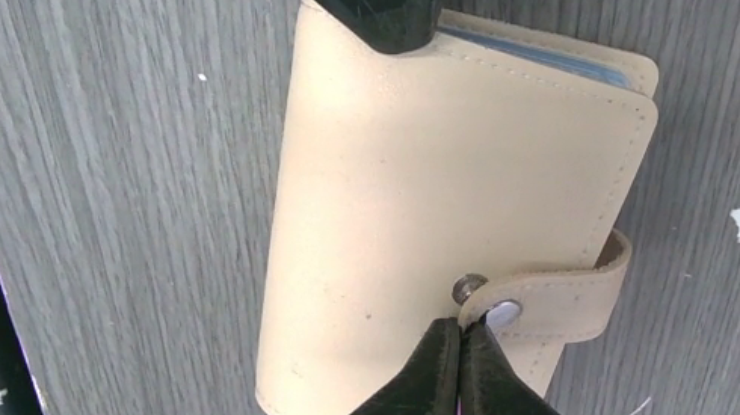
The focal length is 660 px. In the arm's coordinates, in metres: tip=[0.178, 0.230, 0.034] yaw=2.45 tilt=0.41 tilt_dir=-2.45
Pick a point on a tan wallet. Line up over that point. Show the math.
Tan wallet: pixel (413, 169)
Spot straight below the gripper: (449, 277)
Error right in the picture ~ -0.008 m
Error up in the picture ~ 0.040 m
Picture right, in the arm's axes = (cos(yaw), sin(yaw)) = (cos(2.45), sin(2.45)) = (-0.770, 0.638)
Picture up, in the arm's axes = (-sin(yaw), cos(yaw)) = (-0.638, -0.770)
Move = error right * picture right + error up * picture up = -0.008 * (-0.770, 0.638) + 0.040 * (-0.638, -0.770) = (-0.019, -0.036) m
New position = tip + move = (0.178, 0.230) + (-0.019, -0.036) = (0.159, 0.194) m
Distance to move = sqrt((-0.019)**2 + (-0.036)**2) = 0.041 m
Lined up before moving (within 0.02 m)? 0.041 >= 0.02, so no
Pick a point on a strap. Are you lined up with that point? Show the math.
Strap: pixel (564, 298)
Spot straight below the gripper: (449, 277)
Error right in the picture ~ 0.023 m
Error up in the picture ~ 0.011 m, after correcting for the viewing angle (in raw pixels, the point is below the landing spot)
Picture right, in the arm's axes = (cos(yaw), sin(yaw)) = (cos(2.45), sin(2.45)) = (-0.770, 0.638)
Picture up, in the arm's axes = (-sin(yaw), cos(yaw)) = (-0.638, -0.770)
Move = error right * picture right + error up * picture up = 0.023 * (-0.770, 0.638) + 0.011 * (-0.638, -0.770) = (-0.025, 0.006) m
New position = tip + move = (0.178, 0.230) + (-0.025, 0.006) = (0.153, 0.236) m
Distance to move = sqrt((-0.025)**2 + 0.006**2) = 0.026 m
Lined up (within 0.02 m)? 0.026 >= 0.02, so no
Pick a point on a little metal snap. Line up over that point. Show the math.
Little metal snap: pixel (467, 287)
Spot straight below the gripper: (449, 277)
Error right in the picture ~ 0.003 m
Error up in the picture ~ 0.013 m
Picture right, in the arm's axes = (cos(yaw), sin(yaw)) = (cos(2.45), sin(2.45)) = (-0.770, 0.638)
Picture up, in the arm's axes = (-sin(yaw), cos(yaw)) = (-0.638, -0.770)
Move = error right * picture right + error up * picture up = 0.003 * (-0.770, 0.638) + 0.013 * (-0.638, -0.770) = (-0.011, -0.008) m
New position = tip + move = (0.178, 0.230) + (-0.011, -0.008) = (0.167, 0.222) m
Distance to move = sqrt((-0.011)**2 + (-0.008)**2) = 0.014 m
Lined up before moving (within 0.02 m)? 0.014 < 0.02, so yes
